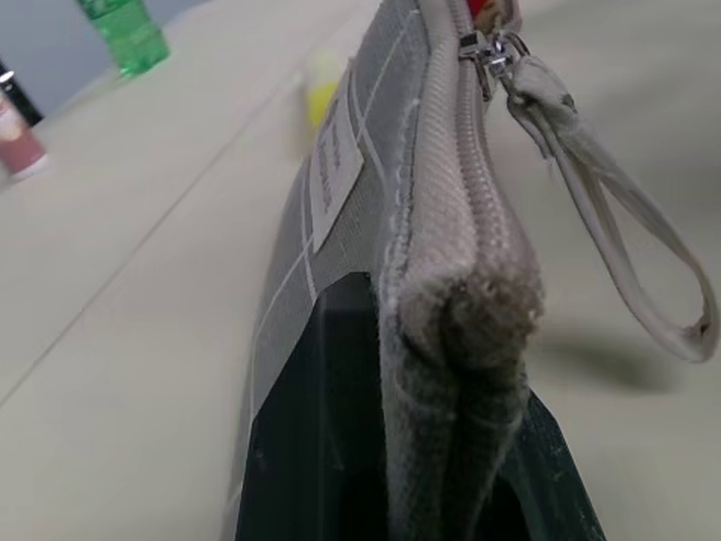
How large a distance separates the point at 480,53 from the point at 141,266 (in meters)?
0.255

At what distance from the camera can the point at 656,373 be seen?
14.6 cm

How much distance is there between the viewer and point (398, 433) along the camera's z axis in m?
0.059

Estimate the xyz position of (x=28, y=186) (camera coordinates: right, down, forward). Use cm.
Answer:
(-30.8, -7.8, 52.9)

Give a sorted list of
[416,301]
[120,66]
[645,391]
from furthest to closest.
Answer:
[120,66], [645,391], [416,301]

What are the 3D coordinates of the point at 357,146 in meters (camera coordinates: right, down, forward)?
(-0.001, -0.029, 0.140)

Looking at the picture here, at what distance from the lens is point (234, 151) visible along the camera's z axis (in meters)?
0.377

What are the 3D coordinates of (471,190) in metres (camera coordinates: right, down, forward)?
(0.012, -0.009, 0.067)

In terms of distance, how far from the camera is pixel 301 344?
0.073 metres

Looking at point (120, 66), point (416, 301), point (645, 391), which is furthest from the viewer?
point (120, 66)

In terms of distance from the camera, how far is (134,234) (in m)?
0.346

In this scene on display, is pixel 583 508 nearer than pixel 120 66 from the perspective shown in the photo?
Yes

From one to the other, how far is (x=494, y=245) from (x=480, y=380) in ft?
0.044

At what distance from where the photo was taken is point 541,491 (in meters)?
0.064

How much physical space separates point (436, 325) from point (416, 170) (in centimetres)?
2.3

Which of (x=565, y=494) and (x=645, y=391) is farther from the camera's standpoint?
(x=645, y=391)

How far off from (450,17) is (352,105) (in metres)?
0.046

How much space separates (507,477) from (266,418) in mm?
27

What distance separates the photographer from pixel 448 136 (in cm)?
7.6

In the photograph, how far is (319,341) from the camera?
7.0 centimetres

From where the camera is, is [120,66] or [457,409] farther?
[120,66]

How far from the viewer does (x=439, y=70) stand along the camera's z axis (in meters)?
0.092

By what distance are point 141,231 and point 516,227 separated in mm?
315
